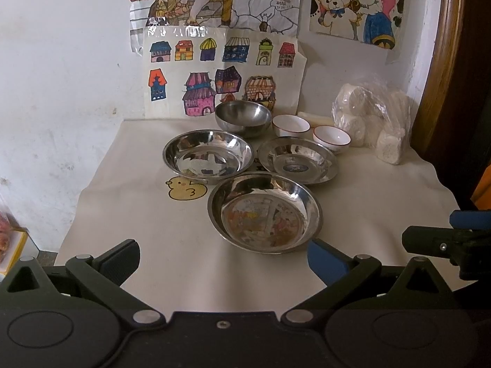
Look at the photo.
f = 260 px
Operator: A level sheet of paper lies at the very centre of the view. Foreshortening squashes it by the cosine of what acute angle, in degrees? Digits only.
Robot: 49
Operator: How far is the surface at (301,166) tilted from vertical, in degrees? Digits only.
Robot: 90
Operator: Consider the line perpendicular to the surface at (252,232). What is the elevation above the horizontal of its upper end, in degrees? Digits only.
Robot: 86
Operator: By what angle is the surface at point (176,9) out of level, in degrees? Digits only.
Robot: 89
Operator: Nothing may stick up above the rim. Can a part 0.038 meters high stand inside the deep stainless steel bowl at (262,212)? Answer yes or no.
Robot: no
